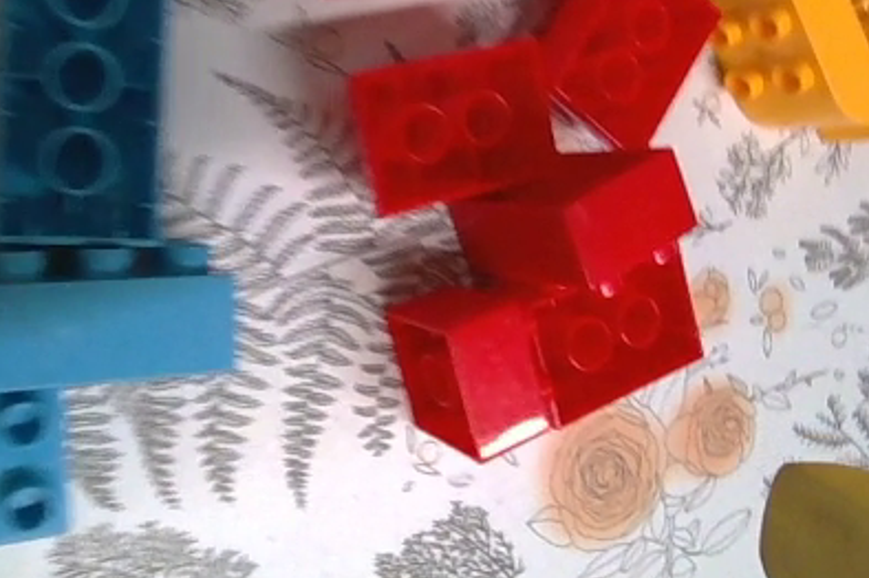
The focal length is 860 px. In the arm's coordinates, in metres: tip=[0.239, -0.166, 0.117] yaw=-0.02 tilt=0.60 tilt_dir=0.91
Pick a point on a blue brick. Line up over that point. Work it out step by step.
Blue brick: at (82, 69)
Going straight down, the gripper lands at: (186, 384)
Gap right in the picture: about -0.017 m
Gap up in the picture: about 0.061 m
Picture right, in the arm's axes = (cos(yaw), sin(yaw)) = (cos(-0.02), sin(-0.02)) = (1.000, -0.020)
Picture up, in the arm's axes = (-sin(yaw), cos(yaw)) = (0.020, 1.000)
Move = gap right * picture right + gap up * picture up = -0.017 * (1.000, -0.020) + 0.061 * (0.020, 1.000) = (-0.016, 0.061) m
Target = tip + move = (0.239, -0.166) + (-0.016, 0.061) = (0.223, -0.105) m
Distance to move = sqrt((-0.016)^2 + 0.061^2) = 0.063 m
Lined up before moving (within 0.02 m)? 0.063 >= 0.02, so no
